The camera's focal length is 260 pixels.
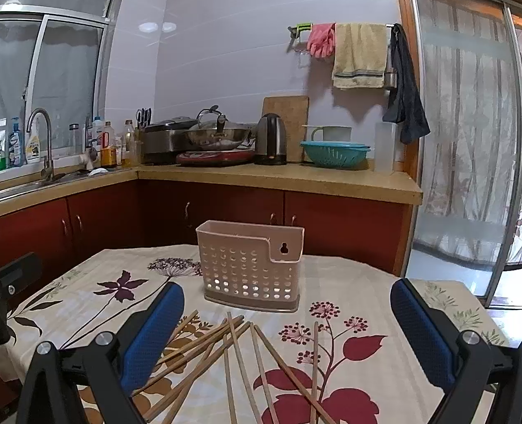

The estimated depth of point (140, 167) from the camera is 1.14 m.
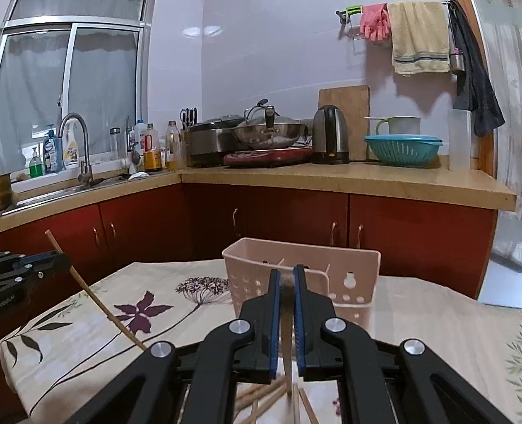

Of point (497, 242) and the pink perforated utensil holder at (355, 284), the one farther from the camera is point (497, 242).
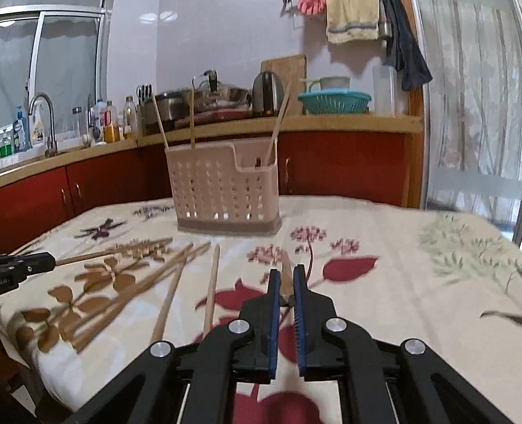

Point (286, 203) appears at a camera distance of 0.54 m.
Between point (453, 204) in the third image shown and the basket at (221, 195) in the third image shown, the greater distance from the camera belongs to point (453, 204) in the third image shown.
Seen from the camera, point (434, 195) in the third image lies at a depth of 1.18 m.
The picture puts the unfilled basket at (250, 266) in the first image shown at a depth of 0.42 m.
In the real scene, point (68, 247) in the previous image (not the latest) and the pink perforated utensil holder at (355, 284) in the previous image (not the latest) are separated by 0.88 m, point to point.
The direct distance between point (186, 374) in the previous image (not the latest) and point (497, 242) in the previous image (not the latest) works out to 1.48 m.
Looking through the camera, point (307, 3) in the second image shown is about 1.02 m away.
